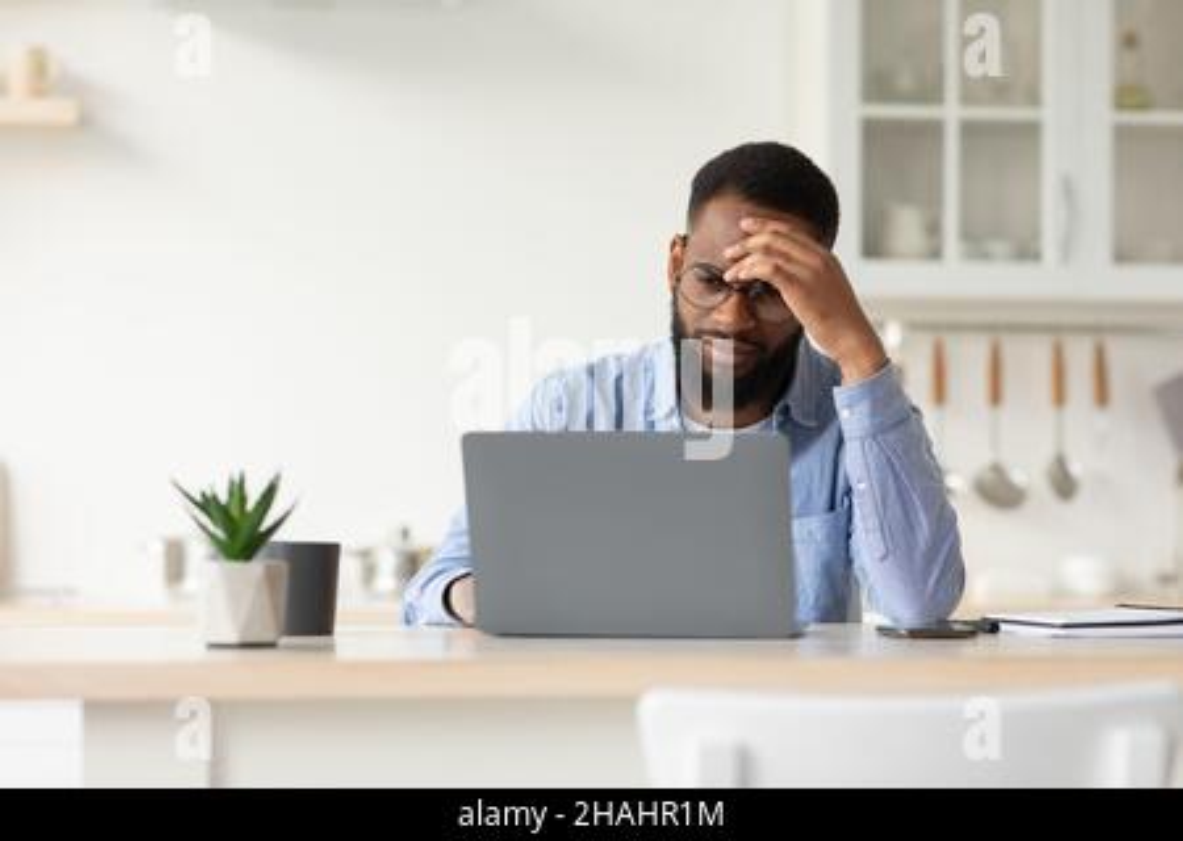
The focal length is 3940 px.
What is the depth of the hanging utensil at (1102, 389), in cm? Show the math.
Edge pixels: (1100, 338), (1102, 454)
True span across the view: about 24.0 cm
Apparent span = sqrt((1102 - 1100)^2 + (454 - 338)^2) = 116 px
Distance = focal length * true span / apparent span = 3940 * 24.0 / 116 = 815.2 cm
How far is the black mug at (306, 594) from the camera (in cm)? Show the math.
Edge pixels: (299, 541), (299, 636)
True span across the view: about 9.2 cm
Apparent span = 636 - 541 = 95 px
Distance = focal length * true span / apparent span = 3940 * 9.2 / 95 = 381.6 cm
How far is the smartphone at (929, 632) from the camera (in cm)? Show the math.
Edge pixels: (874, 629), (984, 629)
True span across the view: about 10.8 cm
Apparent span = 984 - 874 = 110 px
Distance = focal length * true span / apparent span = 3940 * 10.8 / 110 = 386.8 cm
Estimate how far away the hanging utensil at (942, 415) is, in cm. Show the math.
Edge pixels: (933, 338), (952, 494)
True span across the view: about 32.4 cm
Apparent span = sqrt((952 - 933)^2 + (494 - 338)^2) = 157 px
Distance = focal length * true span / apparent span = 3940 * 32.4 / 157 = 813.1 cm
